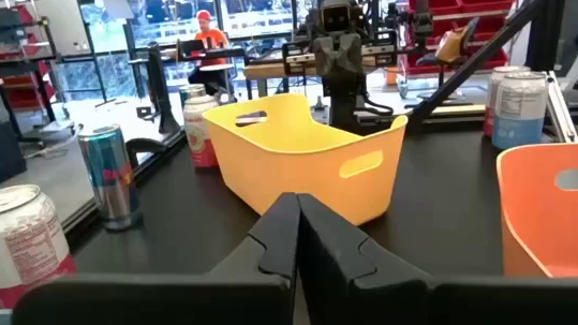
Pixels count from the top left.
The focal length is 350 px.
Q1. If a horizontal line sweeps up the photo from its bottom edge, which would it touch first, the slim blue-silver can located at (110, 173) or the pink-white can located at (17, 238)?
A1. The pink-white can.

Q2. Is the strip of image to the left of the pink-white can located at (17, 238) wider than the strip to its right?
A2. No.

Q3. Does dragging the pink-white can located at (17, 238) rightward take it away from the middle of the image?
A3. No.

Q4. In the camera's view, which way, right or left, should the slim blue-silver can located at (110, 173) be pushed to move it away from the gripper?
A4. Left.

